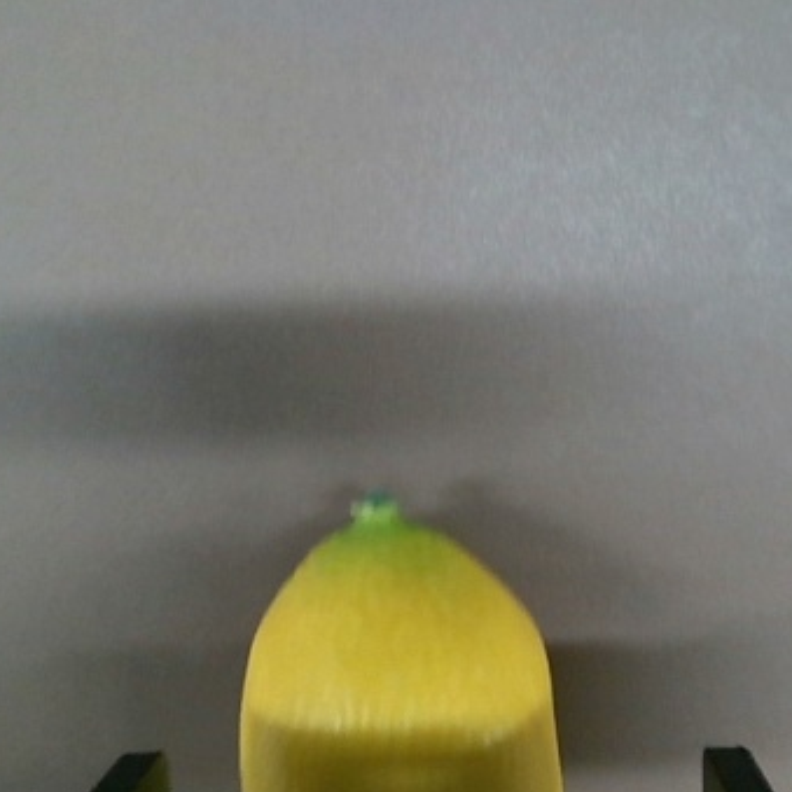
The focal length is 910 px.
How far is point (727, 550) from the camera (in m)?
0.19
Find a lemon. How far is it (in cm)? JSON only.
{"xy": [396, 716], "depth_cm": 14.9}
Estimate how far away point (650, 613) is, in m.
0.20
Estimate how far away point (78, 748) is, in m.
0.20
